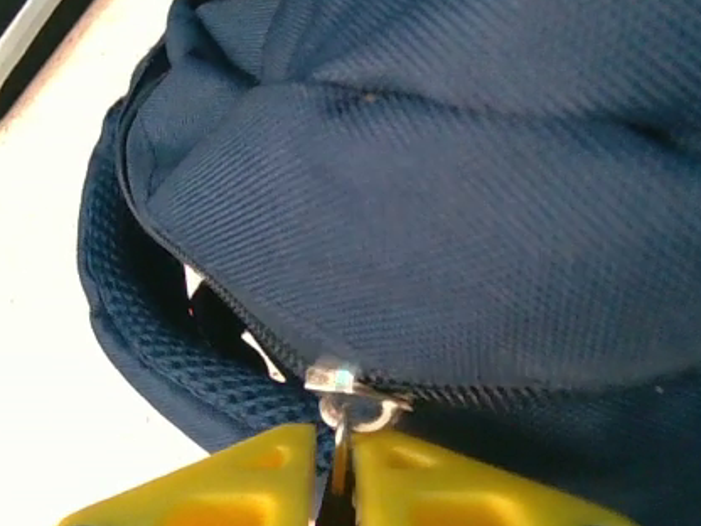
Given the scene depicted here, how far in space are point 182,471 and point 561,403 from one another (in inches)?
1.92

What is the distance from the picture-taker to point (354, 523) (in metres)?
0.078

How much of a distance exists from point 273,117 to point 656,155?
0.139 feet

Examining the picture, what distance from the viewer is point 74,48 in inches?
14.00

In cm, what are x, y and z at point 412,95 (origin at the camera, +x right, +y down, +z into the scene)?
(0.7, -1.8, 7.1)

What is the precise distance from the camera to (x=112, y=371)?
0.254m

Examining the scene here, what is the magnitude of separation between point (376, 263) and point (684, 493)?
66 mm

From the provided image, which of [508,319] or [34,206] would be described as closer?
[508,319]

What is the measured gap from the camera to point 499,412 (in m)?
0.089

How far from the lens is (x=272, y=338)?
0.097m

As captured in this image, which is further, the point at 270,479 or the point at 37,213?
the point at 37,213

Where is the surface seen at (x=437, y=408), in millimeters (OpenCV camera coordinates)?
(11, 19, 89)

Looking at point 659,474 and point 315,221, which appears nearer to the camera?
point 315,221

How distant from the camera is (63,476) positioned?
24.7 cm

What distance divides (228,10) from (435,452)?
0.079 meters

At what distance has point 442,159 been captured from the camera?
68mm

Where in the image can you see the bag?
(541,107)

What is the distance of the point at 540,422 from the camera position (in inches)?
3.57
